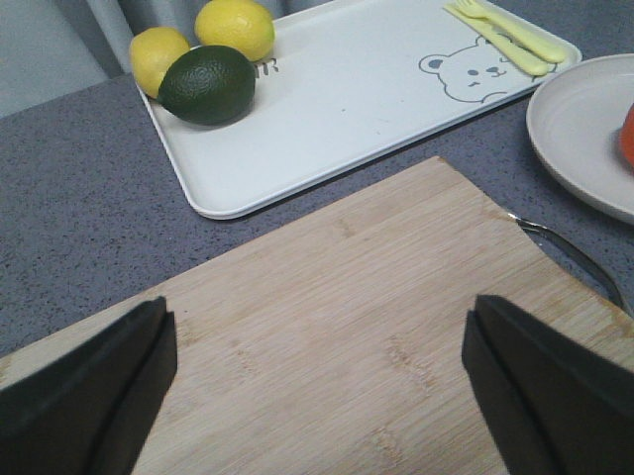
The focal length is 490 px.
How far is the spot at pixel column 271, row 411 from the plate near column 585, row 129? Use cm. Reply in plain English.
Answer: The spot at pixel column 271, row 411 and the plate near column 585, row 129 sit about 32 centimetres from each other.
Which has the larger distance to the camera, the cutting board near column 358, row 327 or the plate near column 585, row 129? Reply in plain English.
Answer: For the cutting board near column 358, row 327 versus the plate near column 585, row 129, the deeper object is the plate.
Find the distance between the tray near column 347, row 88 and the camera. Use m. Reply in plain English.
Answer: The depth of the tray near column 347, row 88 is 0.46 metres.
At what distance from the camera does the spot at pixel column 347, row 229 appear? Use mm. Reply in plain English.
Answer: From where the picture was taken, the spot at pixel column 347, row 229 is about 330 millimetres away.
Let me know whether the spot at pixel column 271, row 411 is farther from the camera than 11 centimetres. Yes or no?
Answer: Yes
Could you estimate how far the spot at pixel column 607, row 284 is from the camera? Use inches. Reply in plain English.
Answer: The camera is separated from the spot at pixel column 607, row 284 by 12 inches.
